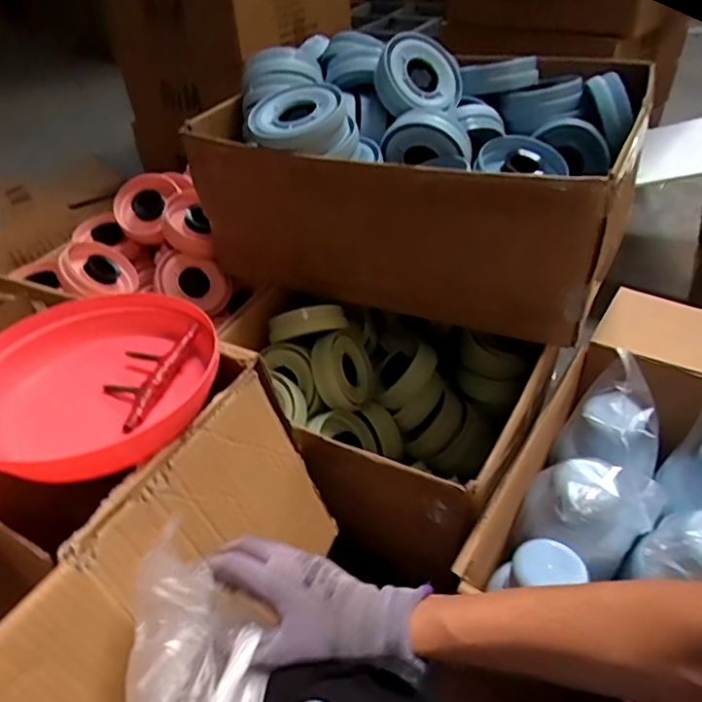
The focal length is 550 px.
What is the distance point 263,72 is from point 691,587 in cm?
89.4

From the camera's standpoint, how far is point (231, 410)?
0.52 m

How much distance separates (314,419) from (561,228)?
45.2cm

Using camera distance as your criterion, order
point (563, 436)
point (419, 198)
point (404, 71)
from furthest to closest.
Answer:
point (404, 71) > point (563, 436) > point (419, 198)

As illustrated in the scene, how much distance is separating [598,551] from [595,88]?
0.74 meters

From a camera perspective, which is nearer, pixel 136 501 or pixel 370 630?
pixel 370 630

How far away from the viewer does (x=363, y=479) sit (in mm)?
677

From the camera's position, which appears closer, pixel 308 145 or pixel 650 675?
pixel 650 675

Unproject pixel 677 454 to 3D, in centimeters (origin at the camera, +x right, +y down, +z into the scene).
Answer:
(44.3, 14.1, 74.9)

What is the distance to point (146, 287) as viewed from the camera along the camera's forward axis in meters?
1.07

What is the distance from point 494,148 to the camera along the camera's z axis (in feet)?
2.77

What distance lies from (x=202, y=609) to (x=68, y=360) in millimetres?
317

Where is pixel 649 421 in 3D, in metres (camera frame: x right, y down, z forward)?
(0.396, 0.094, 0.732)

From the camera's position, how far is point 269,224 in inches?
34.23

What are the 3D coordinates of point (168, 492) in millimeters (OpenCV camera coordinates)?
(-153, 119, 464)

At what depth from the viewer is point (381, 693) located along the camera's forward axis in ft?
1.22

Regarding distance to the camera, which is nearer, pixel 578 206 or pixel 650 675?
pixel 650 675

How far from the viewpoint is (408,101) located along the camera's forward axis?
2.794 ft

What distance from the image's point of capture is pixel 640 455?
0.71m

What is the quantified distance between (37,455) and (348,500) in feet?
1.23

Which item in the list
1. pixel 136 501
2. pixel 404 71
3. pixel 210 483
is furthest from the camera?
pixel 404 71

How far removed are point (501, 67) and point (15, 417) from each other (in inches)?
34.12

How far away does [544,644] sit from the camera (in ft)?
1.14
